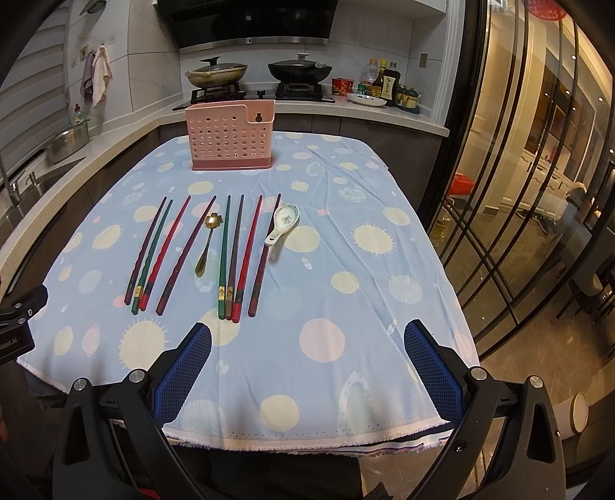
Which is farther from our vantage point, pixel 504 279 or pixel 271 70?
pixel 271 70

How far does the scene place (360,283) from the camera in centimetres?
28.6

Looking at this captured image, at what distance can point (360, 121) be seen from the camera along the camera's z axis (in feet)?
2.85

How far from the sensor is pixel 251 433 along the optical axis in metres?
0.16

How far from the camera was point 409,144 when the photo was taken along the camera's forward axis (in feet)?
3.10

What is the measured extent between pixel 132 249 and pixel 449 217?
51.05 inches

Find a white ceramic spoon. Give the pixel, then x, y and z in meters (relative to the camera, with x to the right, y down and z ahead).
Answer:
[282, 223], at (-0.039, -0.053, 0.351)

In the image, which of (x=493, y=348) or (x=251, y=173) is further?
(x=493, y=348)

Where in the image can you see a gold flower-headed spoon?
(207, 242)

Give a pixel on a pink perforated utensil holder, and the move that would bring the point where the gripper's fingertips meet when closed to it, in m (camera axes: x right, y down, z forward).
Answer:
(230, 132), offset (-0.160, -0.291, 0.286)

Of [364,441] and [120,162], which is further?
[120,162]

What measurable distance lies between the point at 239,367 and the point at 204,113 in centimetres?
45.2

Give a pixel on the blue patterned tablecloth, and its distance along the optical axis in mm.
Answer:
(327, 269), 297 mm

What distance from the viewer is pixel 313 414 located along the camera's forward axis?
0.18 m

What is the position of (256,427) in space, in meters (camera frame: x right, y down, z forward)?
(-0.045, 0.144, 0.163)

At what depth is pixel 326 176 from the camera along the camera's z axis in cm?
47.2

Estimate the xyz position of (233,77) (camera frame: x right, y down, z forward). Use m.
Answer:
(-0.371, -0.890, 0.880)

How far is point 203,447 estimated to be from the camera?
5.58 inches

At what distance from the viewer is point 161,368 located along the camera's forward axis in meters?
0.07

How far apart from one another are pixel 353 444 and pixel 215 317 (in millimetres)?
187

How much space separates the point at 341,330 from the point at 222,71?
119.2 centimetres
